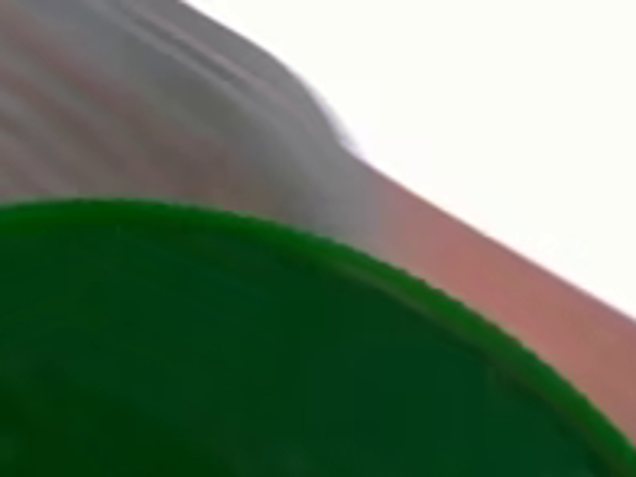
Question: I want to know how far the point at (144, 144) is from the camera.
A: 29.0 cm
B: 41.1 cm
Answer: B

Question: Let me check the distance from the point at (468, 141) to the point at (621, 206).
A: 5.7 cm
B: 3.4 cm
C: 9.4 cm
D: 15.6 cm
Answer: C

Question: please estimate depth for the point at (449, 144)
A: 68.9 cm
B: 46.5 cm
Answer: A

Question: the camera and the point at (468, 141) less than 100 cm apart?
A: Yes
B: No
Answer: A

Question: The point at (514, 108) or the point at (92, 8), which one's closer?
A: the point at (514, 108)
B: the point at (92, 8)
Answer: B

Question: What's the as-the-crow-flies distance from the point at (144, 144) to the point at (21, 66)?
A: 6.0 cm
B: 12.4 cm
Answer: A

Question: Please give distance of the point at (449, 144) from the point at (92, 8).
A: 238.9 cm
B: 66.2 cm
C: 125.7 cm
D: 34.8 cm
Answer: D

Question: Can you tell me whether the point at (21, 66) or the point at (621, 206) is closer to the camera?
A: the point at (21, 66)
B: the point at (621, 206)
Answer: A

